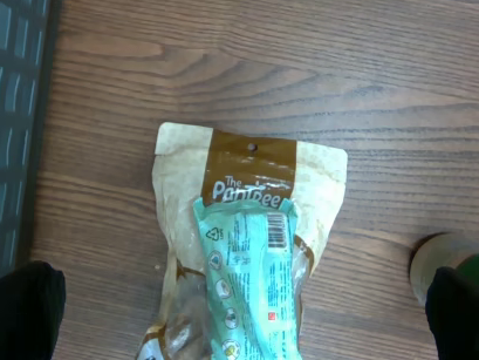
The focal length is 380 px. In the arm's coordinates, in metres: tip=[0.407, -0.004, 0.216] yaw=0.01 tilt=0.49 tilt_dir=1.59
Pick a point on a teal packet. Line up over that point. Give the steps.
Teal packet: at (246, 230)
Where the gripper would land: (241, 205)
Error right in the image ≈ 0.004 m
Error up in the image ≈ -0.015 m
Image right, in the arm's axes = (cos(yaw), sin(yaw)) = (cos(0.01), sin(0.01)) = (1.000, 0.010)
Image up, in the arm's axes = (-sin(yaw), cos(yaw)) = (-0.010, 1.000)
Move = error right * image right + error up * image up = 0.004 * (1.000, 0.010) + (-0.015) * (-0.010, 1.000) = (0.004, -0.015) m
Target = tip + move = (0.407, -0.004) + (0.004, -0.015) = (0.411, -0.019) m
Length of the move = sqrt(0.004^2 + (-0.015)^2) = 0.016 m
Lined up to begin with (within 0.02 m)? 0.016 < 0.02, so yes
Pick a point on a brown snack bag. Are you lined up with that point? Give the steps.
Brown snack bag: at (218, 165)
Where the gripper would land: (241, 205)
Error right in the image ≈ -0.018 m
Error up in the image ≈ 0.029 m
Image right, in the arm's axes = (cos(yaw), sin(yaw)) = (cos(0.01), sin(0.01)) = (1.000, 0.010)
Image up, in the arm's axes = (-sin(yaw), cos(yaw)) = (-0.010, 1.000)
Move = error right * image right + error up * image up = -0.018 * (1.000, 0.010) + 0.029 * (-0.010, 1.000) = (-0.018, 0.029) m
Target = tip + move = (0.407, -0.004) + (-0.018, 0.029) = (0.389, 0.025) m
Length of the move = sqrt((-0.018)^2 + 0.029^2) = 0.034 m
Lined up (within 0.02 m)? 0.034 >= 0.02, so no
